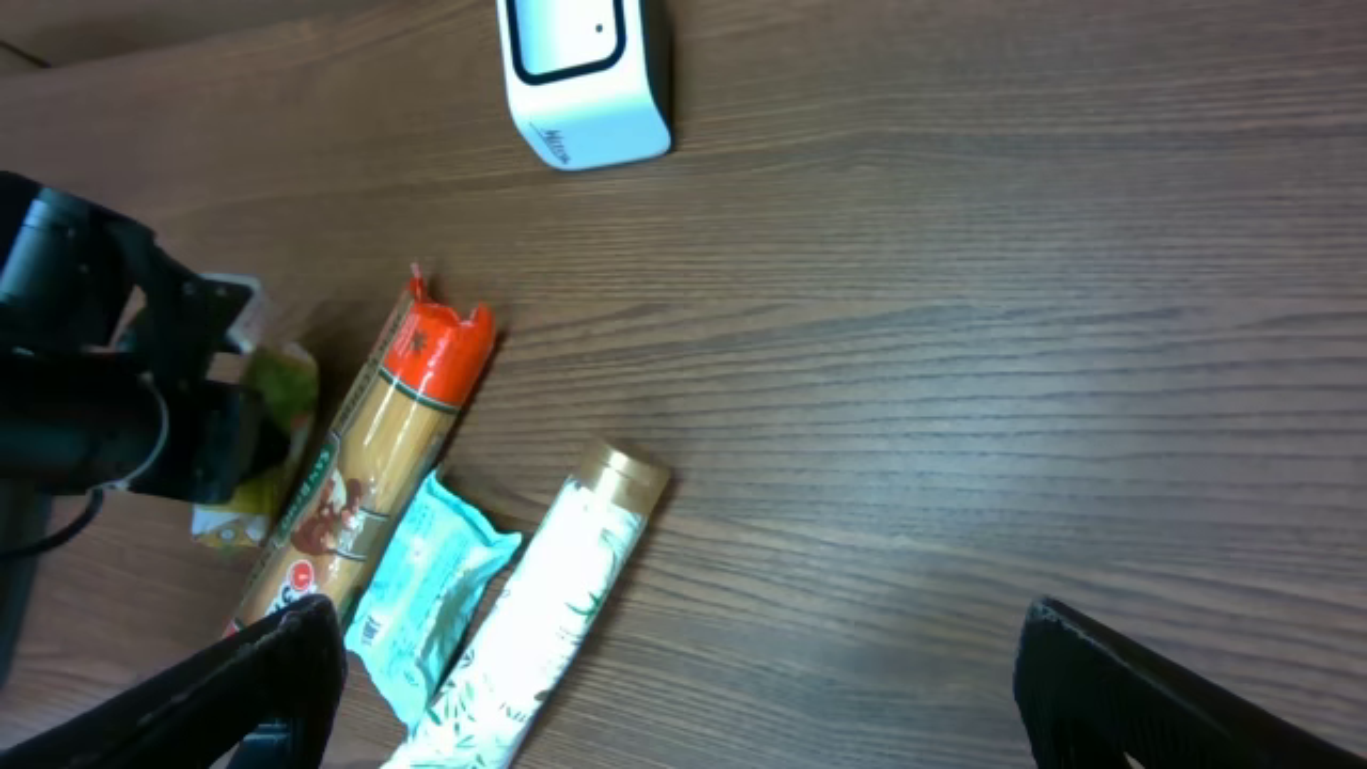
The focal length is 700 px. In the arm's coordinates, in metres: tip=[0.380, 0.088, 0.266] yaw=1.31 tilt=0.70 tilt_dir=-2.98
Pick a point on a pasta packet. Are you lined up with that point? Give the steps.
Pasta packet: pixel (374, 460)
Spot straight below the gripper: (858, 556)
Error right in the picture ≈ -0.255 m
Error up in the picture ≈ 0.049 m
Picture right, in the arm's axes = (cos(yaw), sin(yaw)) = (cos(1.31), sin(1.31)) = (0.258, 0.966)
Picture up, in the arm's axes = (-sin(yaw), cos(yaw)) = (-0.966, 0.258)
Move = error right * picture right + error up * picture up = -0.255 * (0.258, 0.966) + 0.049 * (-0.966, 0.258) = (-0.113, -0.234) m
Goal = tip + move = (0.380, 0.088) + (-0.113, -0.234) = (0.267, -0.146) m
Distance to move = sqrt((-0.113)^2 + (-0.234)^2) = 0.260 m
Lined up (within 0.02 m)? 0.260 >= 0.02, so no
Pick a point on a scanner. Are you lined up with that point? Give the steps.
Scanner: pixel (584, 75)
Spot straight below the gripper: (858, 556)
Error right in the picture ≈ -0.133 m
Error up in the picture ≈ 0.263 m
Picture right, in the arm's axes = (cos(yaw), sin(yaw)) = (cos(1.31), sin(1.31)) = (0.258, 0.966)
Picture up, in the arm's axes = (-sin(yaw), cos(yaw)) = (-0.966, 0.258)
Move = error right * picture right + error up * picture up = -0.133 * (0.258, 0.966) + 0.263 * (-0.966, 0.258) = (-0.288, -0.061) m
Goal = tip + move = (0.380, 0.088) + (-0.288, -0.061) = (0.092, 0.027) m
Distance to move = sqrt((-0.288)^2 + (-0.061)^2) = 0.294 m
Lined up (within 0.02 m)? 0.294 >= 0.02, so no
